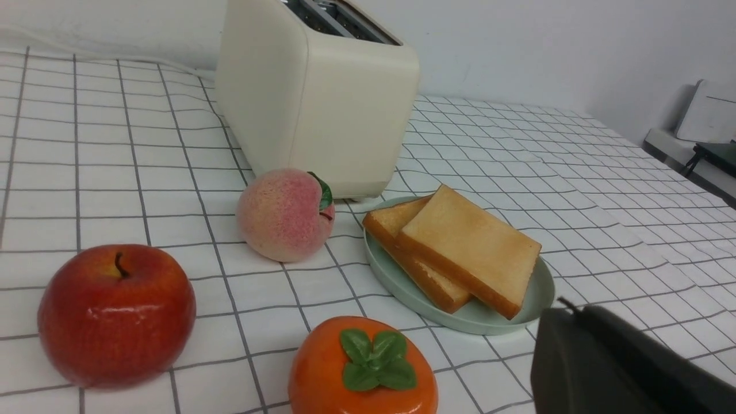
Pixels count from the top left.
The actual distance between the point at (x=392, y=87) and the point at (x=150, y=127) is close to 0.276 m.
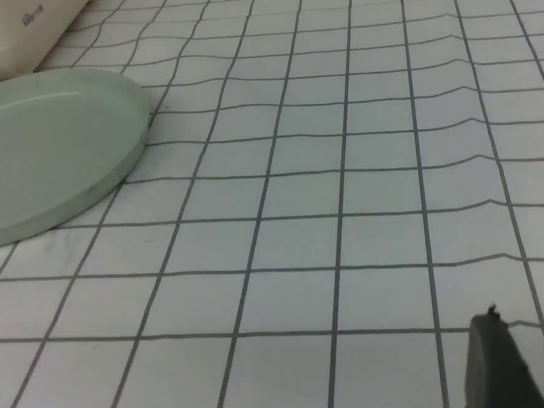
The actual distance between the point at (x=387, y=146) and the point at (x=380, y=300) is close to 0.126 m.
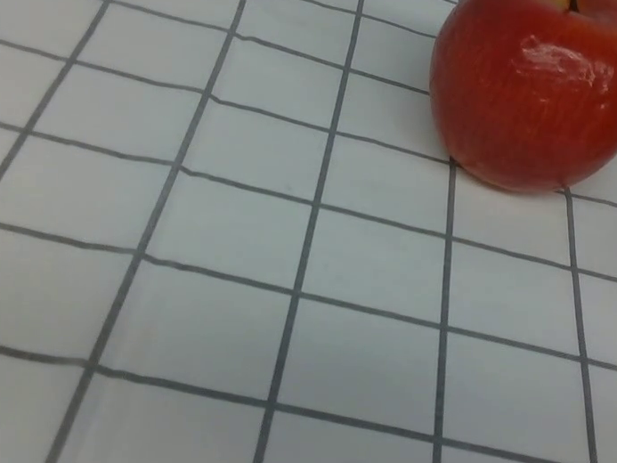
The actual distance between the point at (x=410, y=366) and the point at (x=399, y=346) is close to 0.007 m.
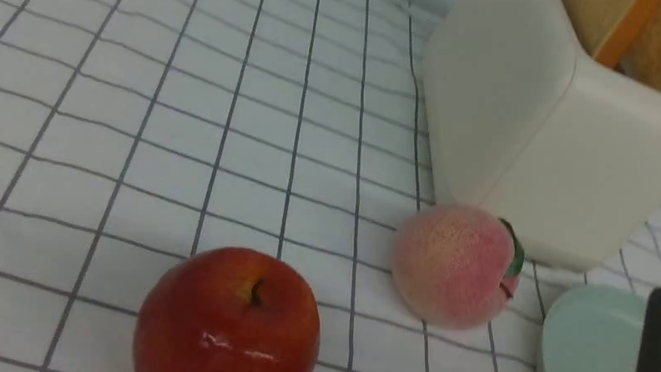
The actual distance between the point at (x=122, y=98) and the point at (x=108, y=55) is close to 0.043 m.
